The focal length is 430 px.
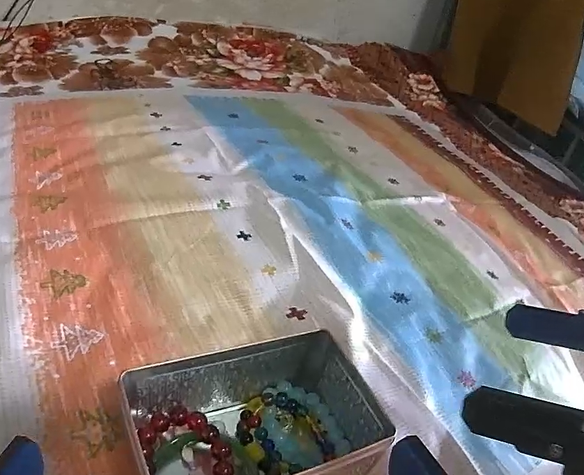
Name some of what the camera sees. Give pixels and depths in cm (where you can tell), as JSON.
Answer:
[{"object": "striped blanket", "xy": [83, 252], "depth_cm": 37.7}, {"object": "metal tin", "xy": [254, 434], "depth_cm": 26.7}, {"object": "red bead bracelet", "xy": [185, 456]}]

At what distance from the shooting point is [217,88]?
2.847 feet

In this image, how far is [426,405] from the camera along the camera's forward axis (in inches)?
12.78

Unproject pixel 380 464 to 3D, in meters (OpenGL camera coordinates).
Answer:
(0.068, -0.154, -0.266)

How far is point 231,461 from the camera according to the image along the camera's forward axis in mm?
240

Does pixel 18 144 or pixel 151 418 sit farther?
pixel 18 144

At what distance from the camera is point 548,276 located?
0.623 m

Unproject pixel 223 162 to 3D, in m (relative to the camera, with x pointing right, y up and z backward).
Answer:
(-0.092, 0.106, -0.584)

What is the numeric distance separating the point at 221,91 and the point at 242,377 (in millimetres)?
724

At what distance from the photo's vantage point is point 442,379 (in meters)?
0.370

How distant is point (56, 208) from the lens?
0.420m

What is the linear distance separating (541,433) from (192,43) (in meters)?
1.057

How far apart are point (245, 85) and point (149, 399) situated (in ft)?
2.702

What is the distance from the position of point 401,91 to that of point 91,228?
1.041m

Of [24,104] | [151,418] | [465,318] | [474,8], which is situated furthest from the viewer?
[474,8]

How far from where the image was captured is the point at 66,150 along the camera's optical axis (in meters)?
0.524

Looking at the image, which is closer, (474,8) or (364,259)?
(364,259)

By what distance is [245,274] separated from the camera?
40.7cm
